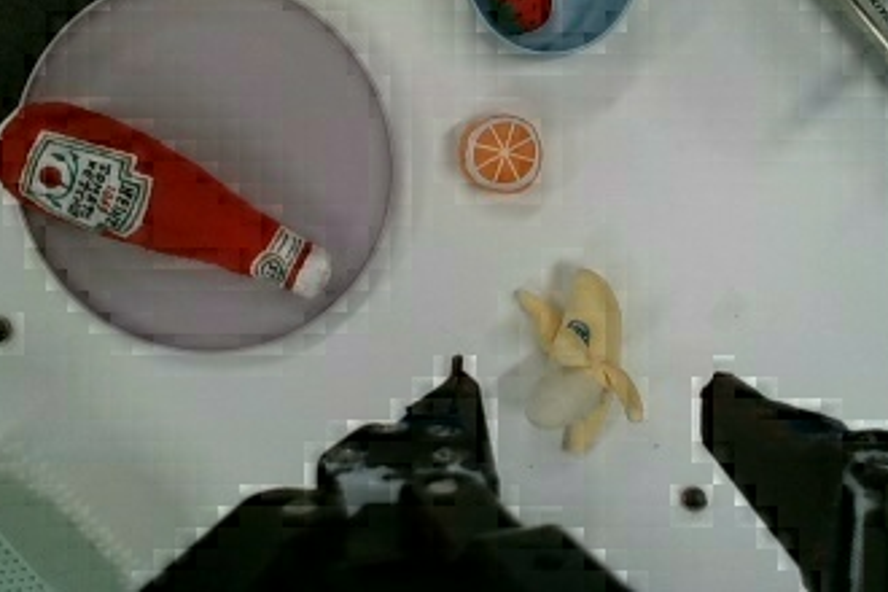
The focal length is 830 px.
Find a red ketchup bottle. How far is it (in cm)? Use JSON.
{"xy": [154, 211], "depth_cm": 50.5}
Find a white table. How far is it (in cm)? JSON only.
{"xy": [795, 216], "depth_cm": 56.2}
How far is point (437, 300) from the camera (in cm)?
56.5
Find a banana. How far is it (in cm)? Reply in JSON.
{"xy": [579, 348], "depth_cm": 54.4}
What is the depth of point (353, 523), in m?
0.11
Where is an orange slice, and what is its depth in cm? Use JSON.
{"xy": [501, 152], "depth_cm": 55.9}
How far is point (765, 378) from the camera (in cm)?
55.6
